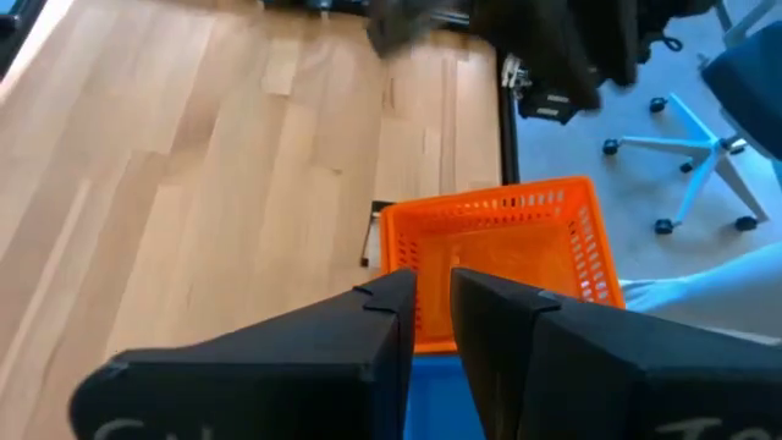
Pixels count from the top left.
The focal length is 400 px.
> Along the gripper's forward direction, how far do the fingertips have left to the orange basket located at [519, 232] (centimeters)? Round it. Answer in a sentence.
Ignoring sideways offset, the orange basket located at [519, 232] is ahead of the fingertips along the gripper's pointing direction by 24 centimeters.
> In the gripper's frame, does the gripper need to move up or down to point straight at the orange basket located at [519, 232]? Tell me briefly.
Shift down.
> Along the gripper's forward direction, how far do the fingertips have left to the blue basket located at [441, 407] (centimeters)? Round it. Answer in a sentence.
Ignoring sideways offset, the blue basket located at [441, 407] is ahead of the fingertips along the gripper's pointing direction by 14 centimeters.
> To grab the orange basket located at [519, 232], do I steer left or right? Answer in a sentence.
With respect to the fingers, the orange basket located at [519, 232] is located on the right.
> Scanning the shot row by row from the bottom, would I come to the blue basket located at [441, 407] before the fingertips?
Yes.
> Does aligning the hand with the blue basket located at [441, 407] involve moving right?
yes
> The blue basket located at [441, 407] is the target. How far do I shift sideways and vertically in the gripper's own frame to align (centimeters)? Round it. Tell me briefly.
Move 3 centimeters right and 18 centimeters down.
